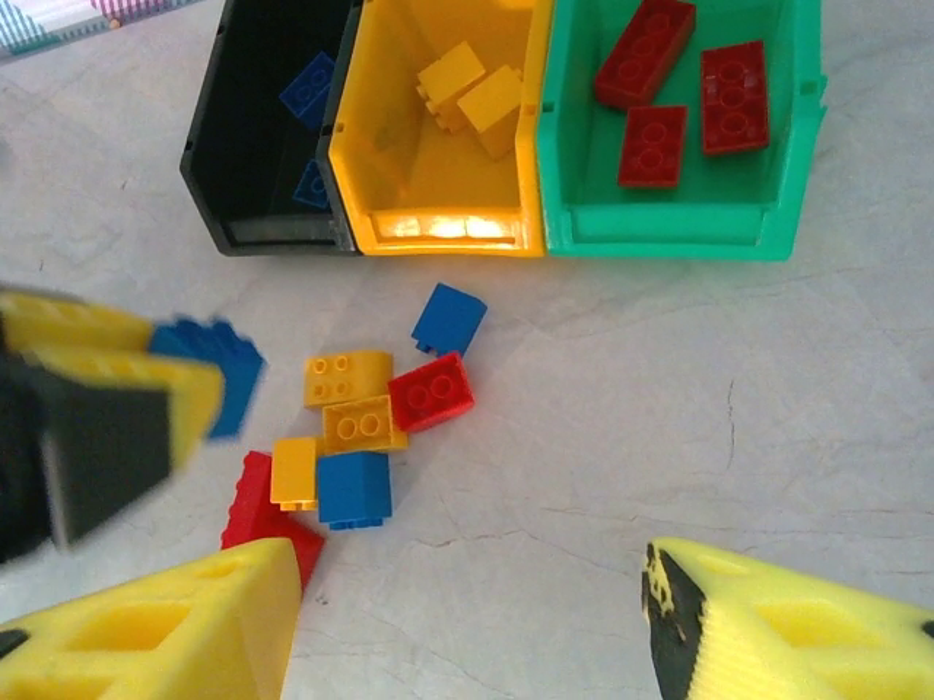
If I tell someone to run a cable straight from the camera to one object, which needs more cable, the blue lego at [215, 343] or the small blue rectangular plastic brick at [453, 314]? The small blue rectangular plastic brick
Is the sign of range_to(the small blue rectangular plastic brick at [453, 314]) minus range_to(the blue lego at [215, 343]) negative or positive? Positive
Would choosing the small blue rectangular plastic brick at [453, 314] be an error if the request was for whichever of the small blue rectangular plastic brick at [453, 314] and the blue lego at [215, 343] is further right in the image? No
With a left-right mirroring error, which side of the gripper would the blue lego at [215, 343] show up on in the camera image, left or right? Right
